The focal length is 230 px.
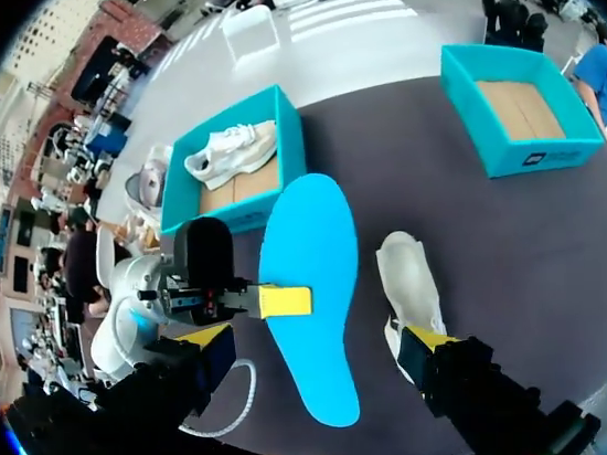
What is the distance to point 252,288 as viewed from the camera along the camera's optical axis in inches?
6.93

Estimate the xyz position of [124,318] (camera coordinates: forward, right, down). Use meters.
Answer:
(0.240, -0.260, 0.123)

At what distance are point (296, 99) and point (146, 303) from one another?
4.384 feet

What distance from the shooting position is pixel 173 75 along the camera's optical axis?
2828 millimetres

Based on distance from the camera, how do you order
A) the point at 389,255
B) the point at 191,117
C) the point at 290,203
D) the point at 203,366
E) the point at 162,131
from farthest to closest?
the point at 162,131
the point at 191,117
the point at 389,255
the point at 290,203
the point at 203,366

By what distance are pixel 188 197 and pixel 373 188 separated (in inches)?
20.51

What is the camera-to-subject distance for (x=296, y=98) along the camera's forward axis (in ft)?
4.092

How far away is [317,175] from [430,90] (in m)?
0.526

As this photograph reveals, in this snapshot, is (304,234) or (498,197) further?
(498,197)

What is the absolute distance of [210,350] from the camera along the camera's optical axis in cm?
7.8

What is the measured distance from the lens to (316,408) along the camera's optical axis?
18.5 cm

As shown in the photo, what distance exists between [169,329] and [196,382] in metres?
0.754

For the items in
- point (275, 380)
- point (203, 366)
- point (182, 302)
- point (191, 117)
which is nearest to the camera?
point (203, 366)

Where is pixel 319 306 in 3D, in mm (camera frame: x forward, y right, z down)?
(172, 12, 61)

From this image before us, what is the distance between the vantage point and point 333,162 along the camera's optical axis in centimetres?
52.7

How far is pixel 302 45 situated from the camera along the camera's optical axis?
1365 millimetres

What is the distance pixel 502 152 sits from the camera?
0.950 feet

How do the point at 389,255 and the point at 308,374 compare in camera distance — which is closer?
the point at 308,374

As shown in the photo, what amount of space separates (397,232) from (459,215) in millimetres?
171

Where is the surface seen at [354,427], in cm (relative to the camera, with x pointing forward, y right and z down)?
(35.9, 10.6, 43.7)

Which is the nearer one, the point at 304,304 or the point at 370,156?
the point at 304,304

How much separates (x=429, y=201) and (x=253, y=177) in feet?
1.437

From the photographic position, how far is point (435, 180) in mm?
425
